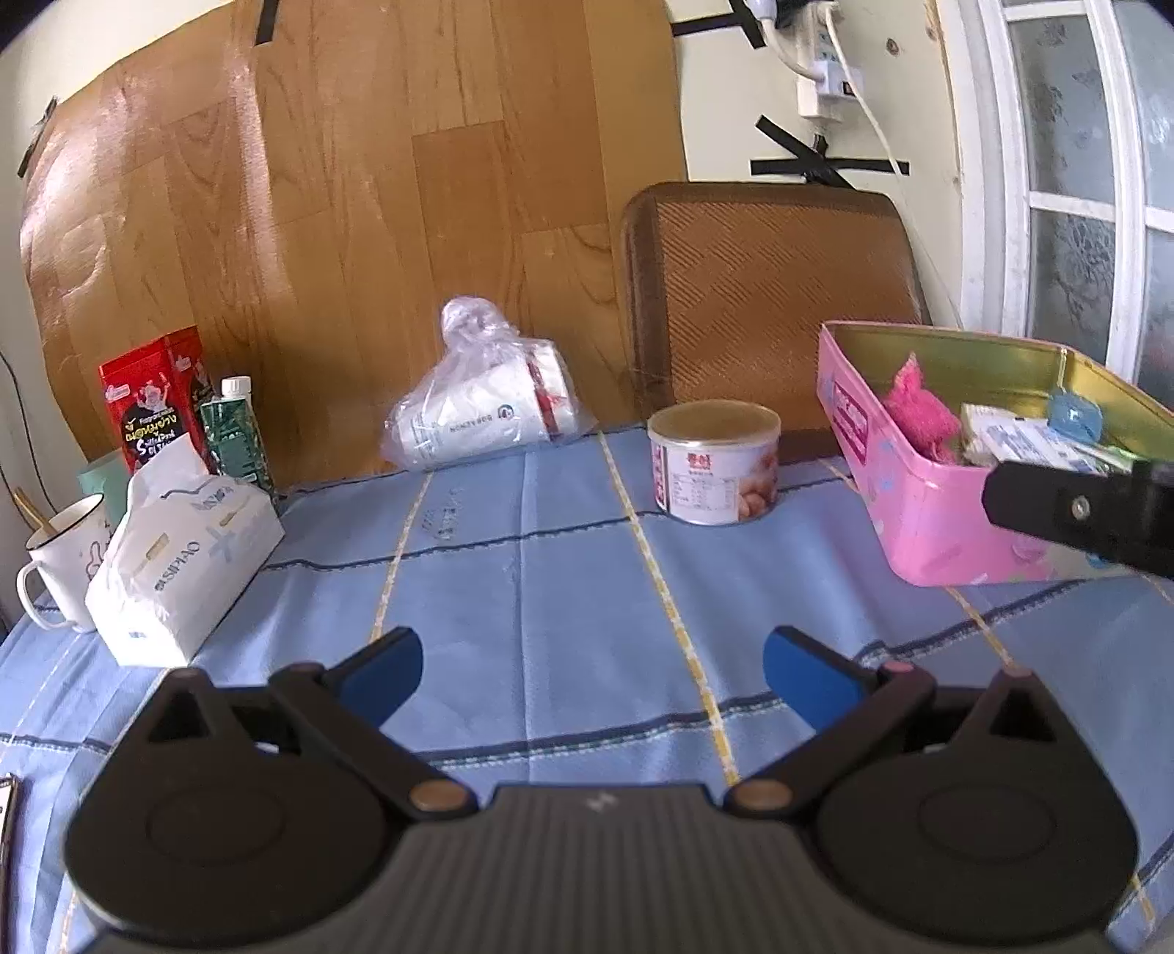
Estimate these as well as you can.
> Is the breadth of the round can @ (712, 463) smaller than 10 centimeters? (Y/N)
Y
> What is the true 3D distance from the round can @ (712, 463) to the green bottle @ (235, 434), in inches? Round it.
15 inches
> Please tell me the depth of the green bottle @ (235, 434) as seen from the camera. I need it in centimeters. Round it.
39 centimeters
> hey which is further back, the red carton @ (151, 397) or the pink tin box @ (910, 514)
the red carton
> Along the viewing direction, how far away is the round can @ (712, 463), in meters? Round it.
0.31 meters
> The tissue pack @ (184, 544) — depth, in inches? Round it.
11 inches
